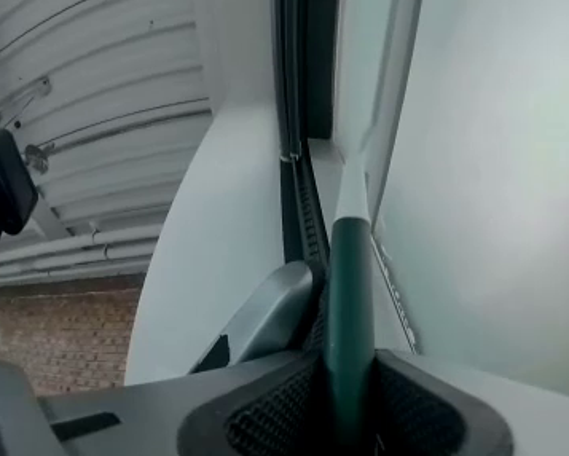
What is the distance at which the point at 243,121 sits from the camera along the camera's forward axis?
2.667 feet

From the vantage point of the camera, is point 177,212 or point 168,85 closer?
point 177,212

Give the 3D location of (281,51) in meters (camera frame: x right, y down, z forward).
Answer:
(-0.019, -0.281, 0.348)

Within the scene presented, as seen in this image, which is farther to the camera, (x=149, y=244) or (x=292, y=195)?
(x=149, y=244)

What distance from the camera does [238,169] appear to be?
23.43 inches

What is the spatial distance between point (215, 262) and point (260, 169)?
26.8cm

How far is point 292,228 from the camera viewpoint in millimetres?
369

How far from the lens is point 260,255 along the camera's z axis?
1.323 ft

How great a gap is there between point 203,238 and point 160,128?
137.3 cm

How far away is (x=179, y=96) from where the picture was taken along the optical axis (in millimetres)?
1342

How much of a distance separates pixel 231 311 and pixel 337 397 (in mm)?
286

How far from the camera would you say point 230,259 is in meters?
0.408

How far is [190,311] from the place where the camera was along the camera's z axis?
1.151ft

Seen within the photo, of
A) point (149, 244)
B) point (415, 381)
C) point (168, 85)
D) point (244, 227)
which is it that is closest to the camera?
point (415, 381)

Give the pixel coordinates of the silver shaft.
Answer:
(388,77)

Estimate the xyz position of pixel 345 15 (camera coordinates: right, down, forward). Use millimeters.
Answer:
(70, -323, 290)

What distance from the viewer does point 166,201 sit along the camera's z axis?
1.869 meters

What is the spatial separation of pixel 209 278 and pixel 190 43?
53.43 inches
